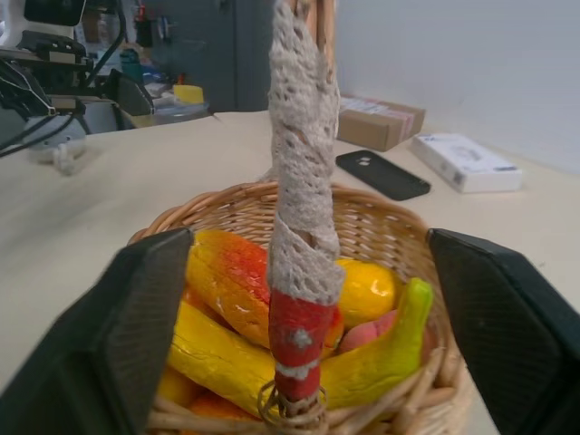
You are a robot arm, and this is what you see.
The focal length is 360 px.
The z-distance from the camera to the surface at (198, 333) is 7.2 in.
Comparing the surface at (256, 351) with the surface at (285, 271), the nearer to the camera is the surface at (285, 271).
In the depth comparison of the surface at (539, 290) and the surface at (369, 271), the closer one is the surface at (539, 290).
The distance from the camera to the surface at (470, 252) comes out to 3.1 in.
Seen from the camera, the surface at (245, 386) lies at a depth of 6.4 in.
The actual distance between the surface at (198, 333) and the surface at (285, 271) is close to 4.6 in.
